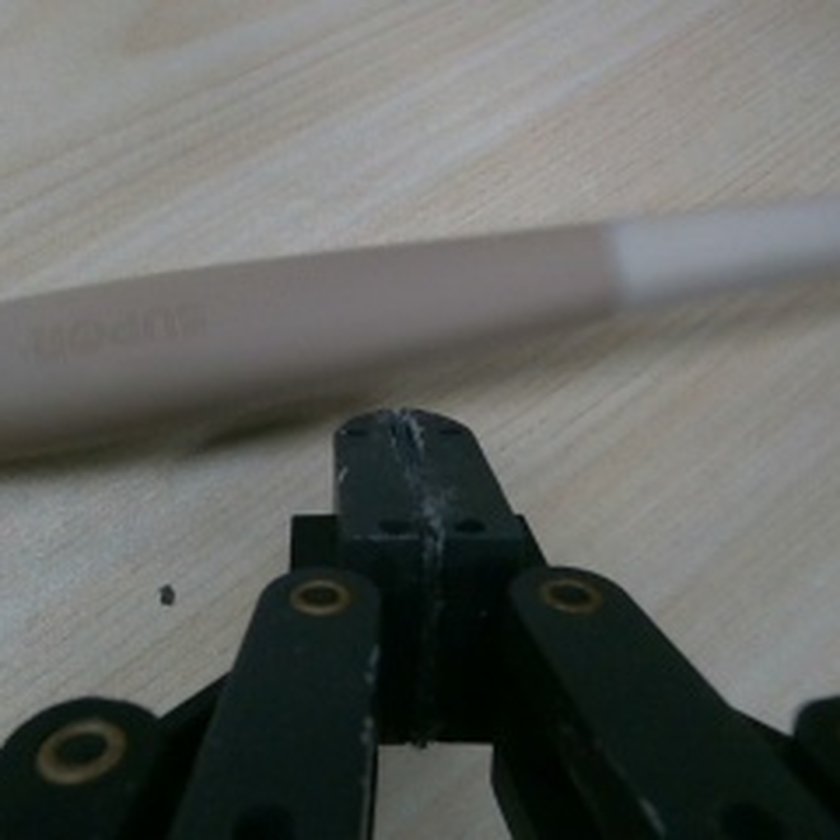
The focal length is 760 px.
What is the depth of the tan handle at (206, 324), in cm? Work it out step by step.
True size ≈ 2.1 cm
Edge pixels: (196, 270), (223, 411)
Size in pixels = √((223 - 196)² + (411 - 270)²) = 144 px
Distance from the camera = focal length × true size / size in pixels = 760 × 2.1 / 144 = 11.1 cm
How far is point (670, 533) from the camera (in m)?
0.128
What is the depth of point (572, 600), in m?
0.072
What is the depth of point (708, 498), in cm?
13.1
